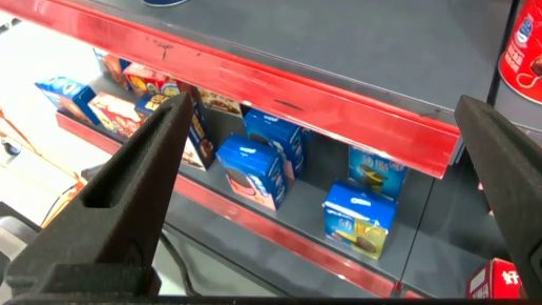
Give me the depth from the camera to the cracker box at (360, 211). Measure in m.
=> 0.498 m
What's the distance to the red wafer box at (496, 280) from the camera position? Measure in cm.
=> 43.3 cm
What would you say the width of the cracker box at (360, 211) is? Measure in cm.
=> 9.8 cm
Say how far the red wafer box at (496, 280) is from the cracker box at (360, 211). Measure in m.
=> 0.188 m
